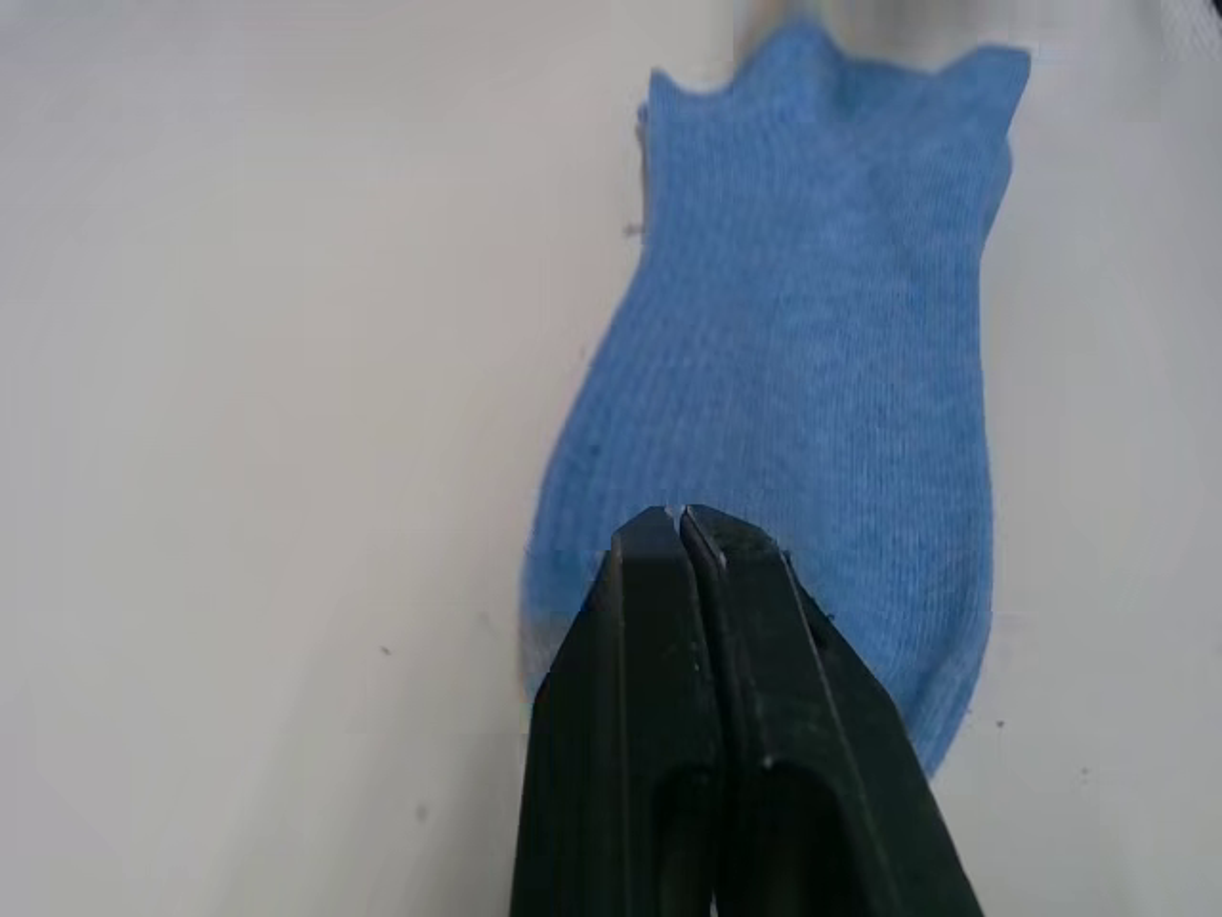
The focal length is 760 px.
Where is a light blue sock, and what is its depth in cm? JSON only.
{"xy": [783, 381], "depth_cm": 15.2}
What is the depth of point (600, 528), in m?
0.133
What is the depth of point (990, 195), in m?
0.185
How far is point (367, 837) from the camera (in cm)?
11.2
